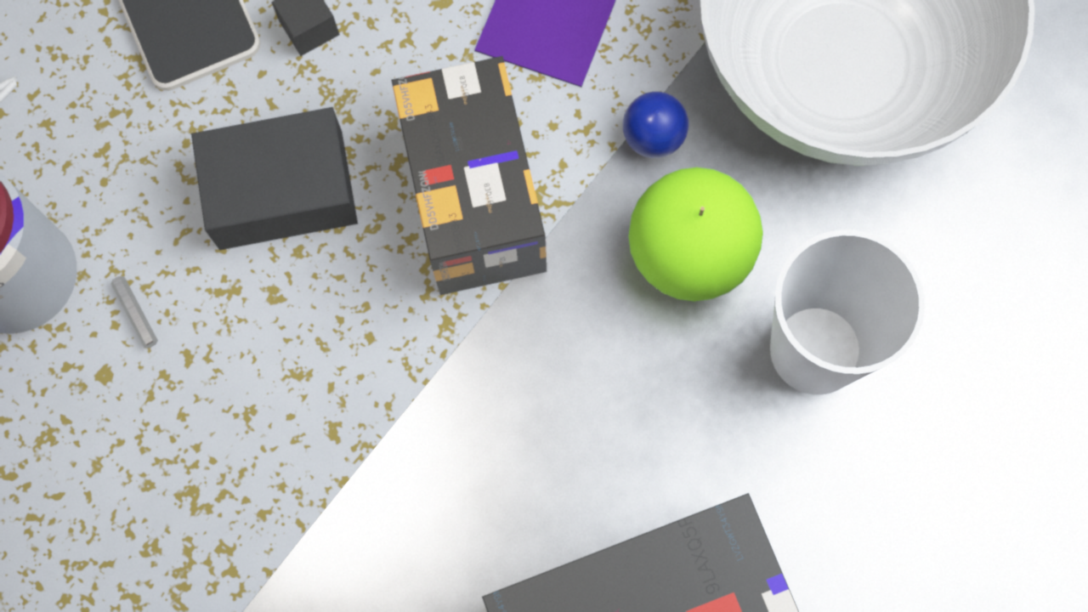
Operator: Depth estimate for the cube seen at (x=306, y=23), please. Report lengths in inches. Return JSON.
Robot: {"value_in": 35.9}
Operator: Taking 50in as the threshold, is the box seen at (x=471, y=175) beyond it from the camera? Return JSON.
Robot: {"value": false}
Operator: The ball seen at (x=655, y=124) to the cube seen at (x=306, y=23), how far in inches? Return JSON.
Robot: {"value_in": 8.9}
Operator: depth of the ball seen at (x=655, y=124)
Report lengths in inches. Return JSON.
Robot: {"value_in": 34.7}
Operator: Is the spot at (x=1037, y=158) or the spot at (x=736, y=575) the nearer one? Return JSON.
Robot: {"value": "spot at (x=736, y=575)"}
Operator: Depth of the spot at (x=869, y=316) from the viewer in inches? Return JSON.
Robot: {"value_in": 33.6}
Operator: how far away is the spot at (x=961, y=439) from the camera in this shot
Report lengths in inches. Return JSON.
Robot: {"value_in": 34.2}
